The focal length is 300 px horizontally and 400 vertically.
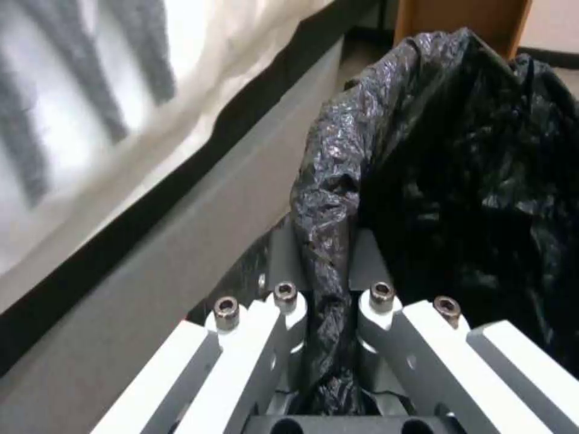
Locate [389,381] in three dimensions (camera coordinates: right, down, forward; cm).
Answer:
(3.3, 4.0, 9.8)

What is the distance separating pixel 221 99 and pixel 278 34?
146 millimetres

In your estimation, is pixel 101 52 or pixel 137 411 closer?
pixel 137 411

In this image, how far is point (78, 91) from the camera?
0.205 meters

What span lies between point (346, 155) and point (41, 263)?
0.248 metres

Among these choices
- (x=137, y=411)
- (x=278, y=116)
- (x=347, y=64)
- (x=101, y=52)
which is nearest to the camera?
(x=137, y=411)

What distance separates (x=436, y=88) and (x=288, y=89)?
52.6 cm

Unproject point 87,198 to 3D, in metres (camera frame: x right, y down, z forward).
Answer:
(-0.163, -0.013, 0.237)

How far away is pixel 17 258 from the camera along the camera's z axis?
0.682 ft

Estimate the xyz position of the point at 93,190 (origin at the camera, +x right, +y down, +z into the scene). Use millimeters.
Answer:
(-160, -18, 239)

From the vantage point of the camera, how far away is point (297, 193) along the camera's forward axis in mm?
119

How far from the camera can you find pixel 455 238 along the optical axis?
197 millimetres

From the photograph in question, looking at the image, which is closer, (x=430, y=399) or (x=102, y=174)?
(x=430, y=399)

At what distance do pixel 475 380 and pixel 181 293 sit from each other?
464 mm

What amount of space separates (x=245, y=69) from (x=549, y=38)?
132.2cm

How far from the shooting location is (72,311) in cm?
32.3

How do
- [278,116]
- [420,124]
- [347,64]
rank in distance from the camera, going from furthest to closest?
[347,64] > [278,116] > [420,124]

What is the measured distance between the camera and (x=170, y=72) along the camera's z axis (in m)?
0.265

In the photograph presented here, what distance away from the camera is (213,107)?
377 mm

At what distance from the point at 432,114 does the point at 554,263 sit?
104 millimetres

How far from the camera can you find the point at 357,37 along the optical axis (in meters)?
1.433

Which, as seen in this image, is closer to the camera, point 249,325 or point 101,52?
point 249,325

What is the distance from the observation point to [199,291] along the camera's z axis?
1.688ft
